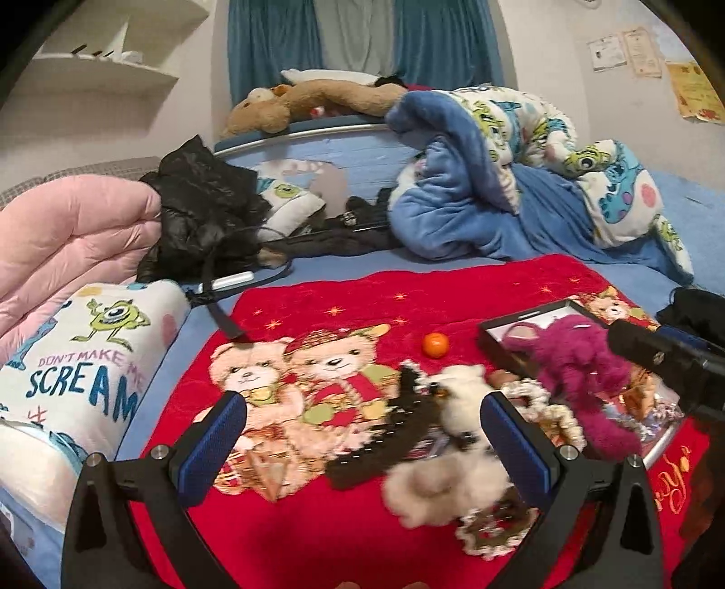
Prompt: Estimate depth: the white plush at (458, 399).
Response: 22.4 centimeters

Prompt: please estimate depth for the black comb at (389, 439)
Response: 22.6 centimeters

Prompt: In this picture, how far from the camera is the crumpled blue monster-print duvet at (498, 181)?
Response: 66.4 centimeters

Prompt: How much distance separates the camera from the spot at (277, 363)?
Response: 39.6 centimeters

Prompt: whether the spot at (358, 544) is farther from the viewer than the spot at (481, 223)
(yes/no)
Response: no

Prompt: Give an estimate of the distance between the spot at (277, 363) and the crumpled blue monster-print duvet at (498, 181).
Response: 73.4 centimeters

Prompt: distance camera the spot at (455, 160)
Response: 67.2 centimeters

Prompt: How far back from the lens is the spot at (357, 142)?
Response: 103.3 centimeters

